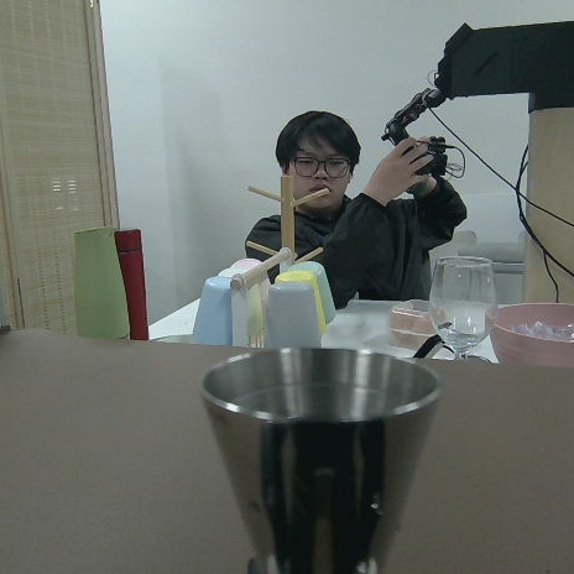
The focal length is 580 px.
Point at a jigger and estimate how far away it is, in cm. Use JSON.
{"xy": [321, 428], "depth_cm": 9.5}
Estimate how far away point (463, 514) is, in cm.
34.4
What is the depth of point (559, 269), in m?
1.096
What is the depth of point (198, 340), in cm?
76.1
